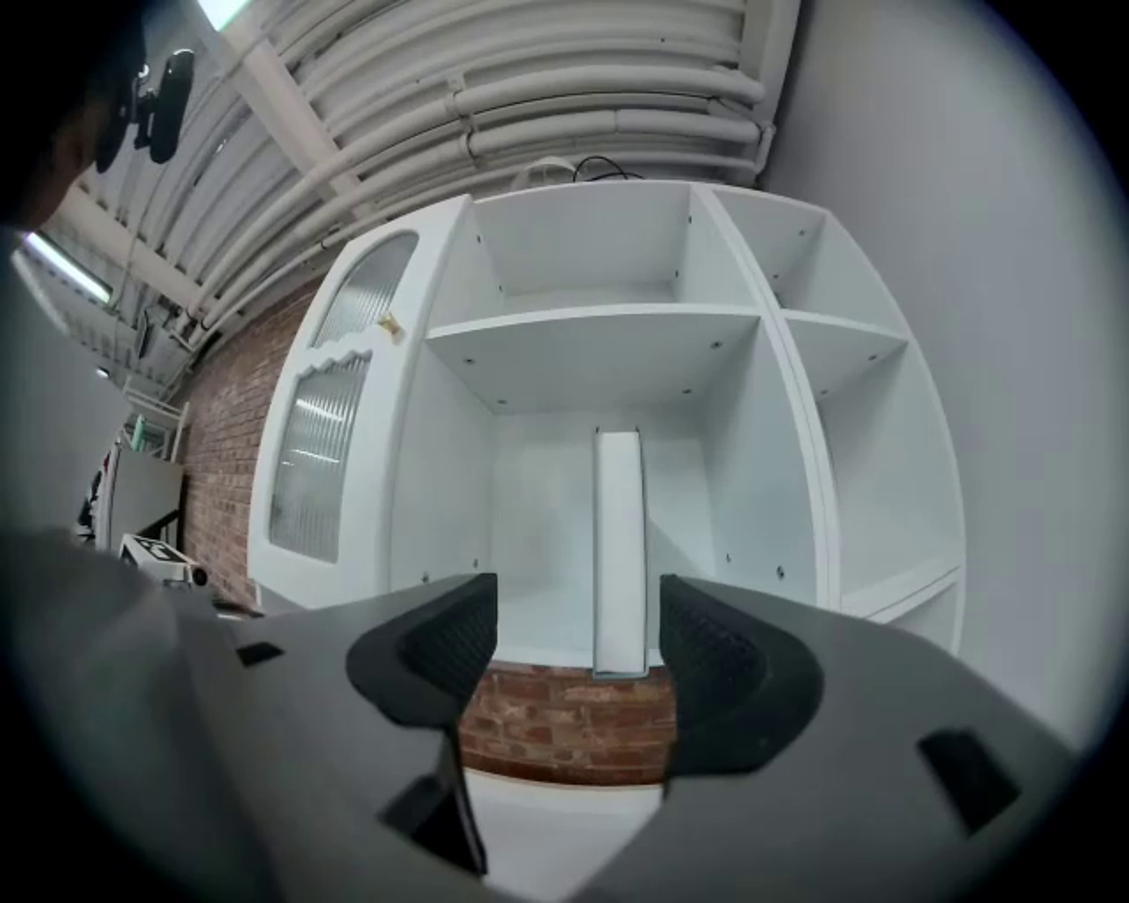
Could you tell me the width of the book?
1: 33 millimeters 2: 70 millimeters
1
